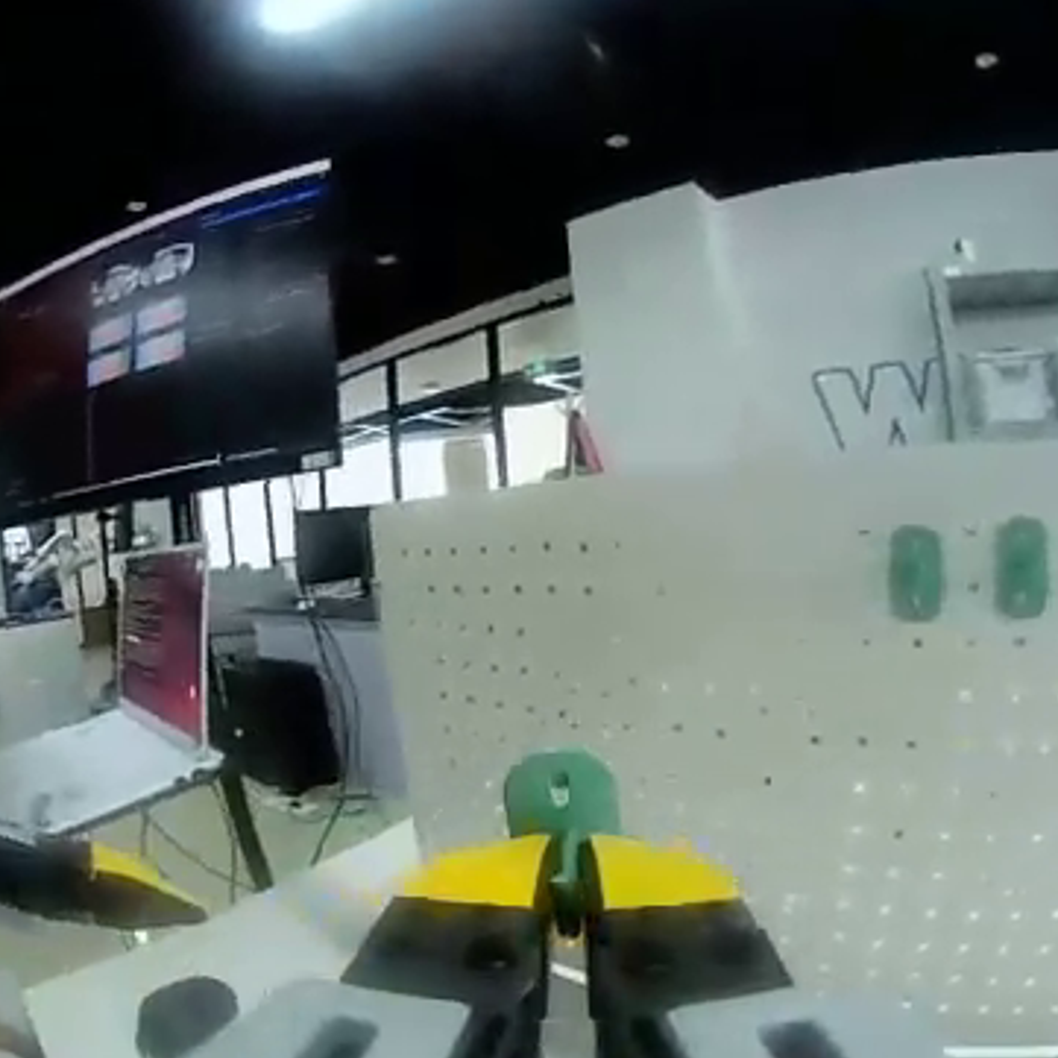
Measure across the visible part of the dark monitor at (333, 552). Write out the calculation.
Actual size ≈ 35.7 cm
Edges: (331, 511), (335, 585)
Size in the image = √((335 − 331)² + (585 − 511)²) = 74 px
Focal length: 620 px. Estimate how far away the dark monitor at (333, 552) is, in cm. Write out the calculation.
Depth = focal length × actual size / size in the image = 620 × 35.7 / 74 = 299.1 cm
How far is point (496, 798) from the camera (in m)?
0.41
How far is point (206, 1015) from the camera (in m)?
0.30
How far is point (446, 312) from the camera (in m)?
4.26
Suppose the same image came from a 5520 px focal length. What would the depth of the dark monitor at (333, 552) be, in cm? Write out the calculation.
Depth = focal length × actual size / size in the image = 5520 × 35.7 / 74 = 2663.0 cm
